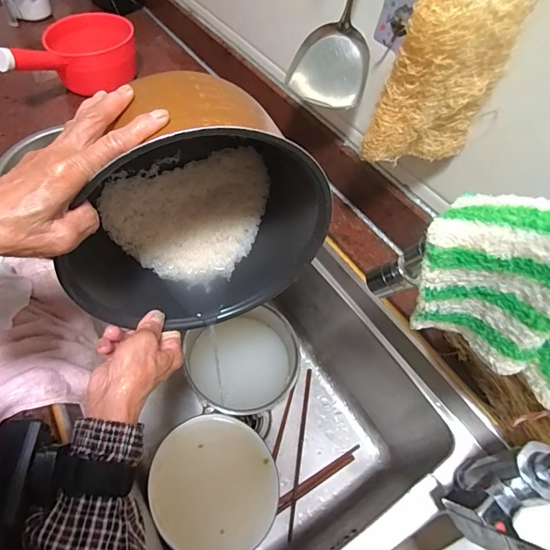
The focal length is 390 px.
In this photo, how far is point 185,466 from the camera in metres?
0.585

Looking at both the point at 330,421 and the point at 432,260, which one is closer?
the point at 432,260

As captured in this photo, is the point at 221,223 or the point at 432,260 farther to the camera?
the point at 221,223

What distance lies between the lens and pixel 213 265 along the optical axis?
0.446 m

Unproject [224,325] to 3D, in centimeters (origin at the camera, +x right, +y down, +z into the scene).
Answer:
(-9.2, 8.3, 68.4)

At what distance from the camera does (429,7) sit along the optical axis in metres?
0.311

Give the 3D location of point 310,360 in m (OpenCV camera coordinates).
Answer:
(0.056, 0.150, 0.747)

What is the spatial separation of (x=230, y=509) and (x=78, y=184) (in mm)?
504

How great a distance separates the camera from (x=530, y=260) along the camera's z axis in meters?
0.225

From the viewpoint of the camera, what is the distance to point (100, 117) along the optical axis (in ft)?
0.829

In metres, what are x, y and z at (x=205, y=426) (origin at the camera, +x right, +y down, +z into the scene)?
(-0.110, 0.226, 0.614)

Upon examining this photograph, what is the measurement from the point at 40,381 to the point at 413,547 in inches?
17.72

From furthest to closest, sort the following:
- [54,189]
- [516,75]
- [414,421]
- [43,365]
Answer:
[414,421]
[43,365]
[516,75]
[54,189]

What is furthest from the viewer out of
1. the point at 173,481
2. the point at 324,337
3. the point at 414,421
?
the point at 324,337

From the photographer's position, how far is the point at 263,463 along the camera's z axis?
1.967ft

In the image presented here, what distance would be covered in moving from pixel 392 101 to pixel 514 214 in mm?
219

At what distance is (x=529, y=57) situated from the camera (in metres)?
0.365

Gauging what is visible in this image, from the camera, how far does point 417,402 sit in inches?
26.84

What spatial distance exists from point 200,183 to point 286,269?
13.5cm

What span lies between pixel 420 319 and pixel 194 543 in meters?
0.441

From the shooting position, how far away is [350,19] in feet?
1.558

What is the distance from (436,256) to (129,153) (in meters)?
0.197

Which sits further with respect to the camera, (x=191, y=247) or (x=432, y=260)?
(x=191, y=247)
